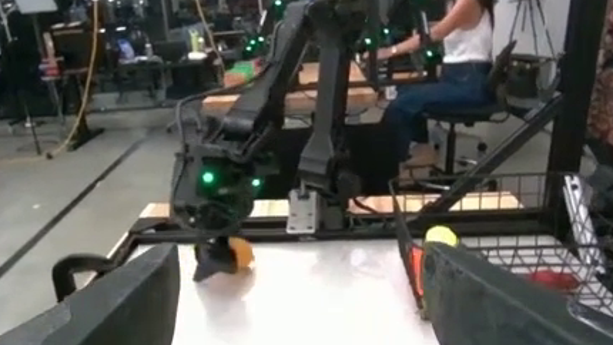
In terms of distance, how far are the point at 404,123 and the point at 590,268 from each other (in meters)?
1.87

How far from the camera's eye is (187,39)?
13.045 ft

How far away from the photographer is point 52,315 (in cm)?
6.4

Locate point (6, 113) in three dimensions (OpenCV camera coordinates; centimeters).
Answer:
(-309.7, -61.5, 445.1)

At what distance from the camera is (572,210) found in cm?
74.8

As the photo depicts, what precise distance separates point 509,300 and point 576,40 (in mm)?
742

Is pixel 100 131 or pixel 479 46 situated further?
pixel 100 131

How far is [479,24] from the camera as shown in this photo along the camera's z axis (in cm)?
253.3

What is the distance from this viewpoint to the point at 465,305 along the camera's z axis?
0.09m

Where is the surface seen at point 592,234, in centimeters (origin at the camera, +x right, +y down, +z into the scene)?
(41.9, 9.3, 72.3)

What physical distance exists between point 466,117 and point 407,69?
52.7 cm

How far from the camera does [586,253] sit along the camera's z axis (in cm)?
71.5

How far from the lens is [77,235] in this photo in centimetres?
264.9

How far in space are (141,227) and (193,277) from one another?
19.7 cm

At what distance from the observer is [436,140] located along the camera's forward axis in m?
2.91

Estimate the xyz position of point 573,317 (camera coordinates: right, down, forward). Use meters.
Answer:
(0.040, 0.022, 0.072)

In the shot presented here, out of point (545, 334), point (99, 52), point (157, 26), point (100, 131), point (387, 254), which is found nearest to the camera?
point (545, 334)

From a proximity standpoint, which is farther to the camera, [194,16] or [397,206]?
[194,16]

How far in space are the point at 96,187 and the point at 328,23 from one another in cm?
313.4

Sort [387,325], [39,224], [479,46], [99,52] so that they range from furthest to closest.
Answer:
[99,52]
[39,224]
[479,46]
[387,325]

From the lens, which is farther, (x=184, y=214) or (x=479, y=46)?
(x=479, y=46)

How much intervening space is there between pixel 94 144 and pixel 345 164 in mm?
4268

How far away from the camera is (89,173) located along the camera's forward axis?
367.3 cm
